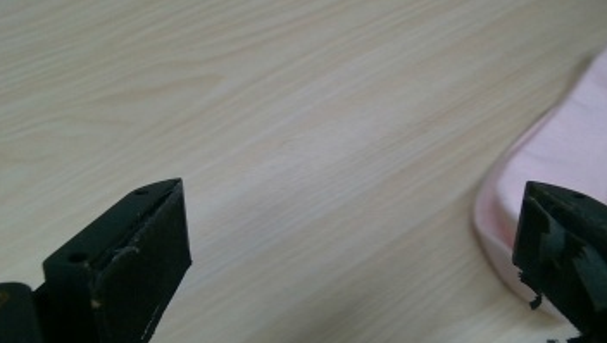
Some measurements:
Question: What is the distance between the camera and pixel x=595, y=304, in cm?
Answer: 6.7 cm

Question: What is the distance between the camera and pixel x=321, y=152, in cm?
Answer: 19.5 cm

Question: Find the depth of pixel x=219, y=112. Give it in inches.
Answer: 8.1 in

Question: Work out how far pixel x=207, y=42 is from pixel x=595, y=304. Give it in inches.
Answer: 8.8 in

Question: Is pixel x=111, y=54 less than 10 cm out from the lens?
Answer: No

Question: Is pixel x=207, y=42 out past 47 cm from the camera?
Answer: No

